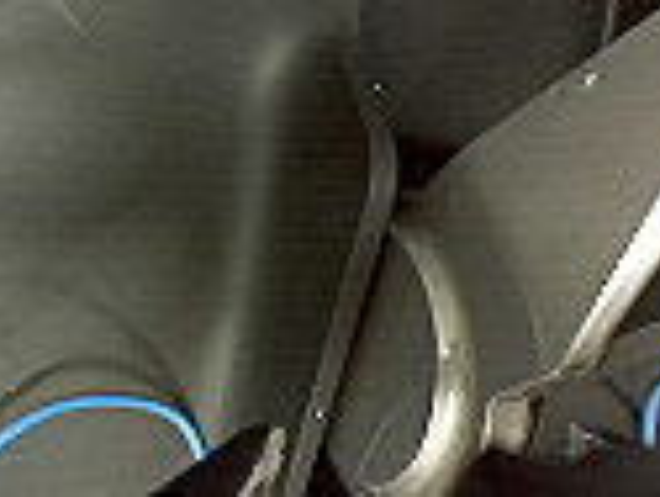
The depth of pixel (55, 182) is 6 in.
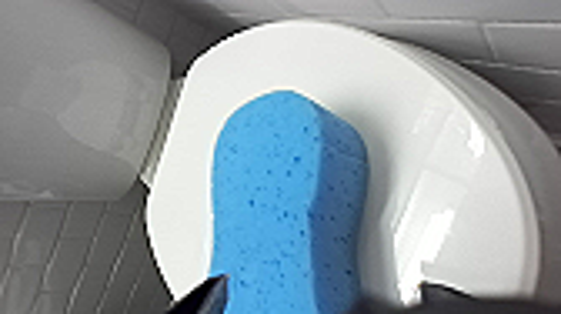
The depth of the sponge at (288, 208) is 7 in.
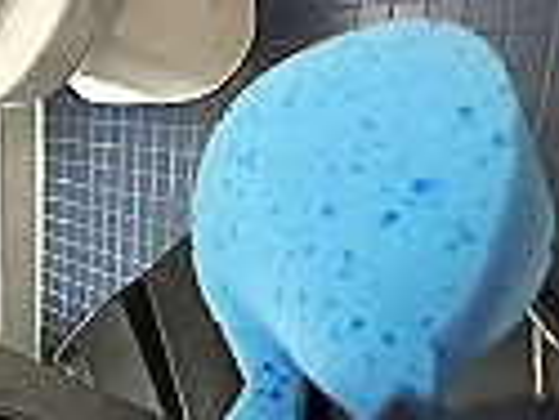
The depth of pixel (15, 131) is 40 in.
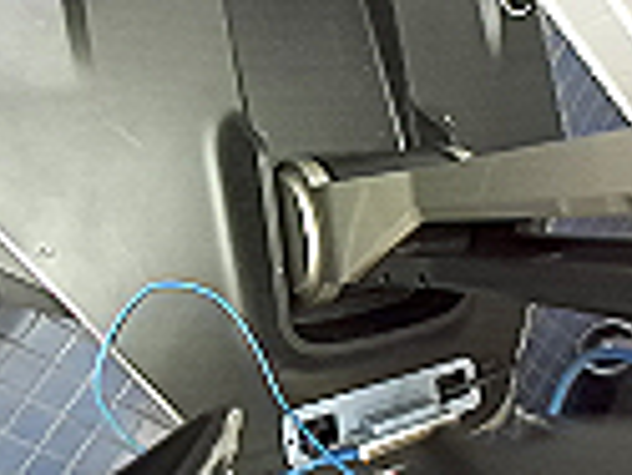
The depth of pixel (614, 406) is 35 in.
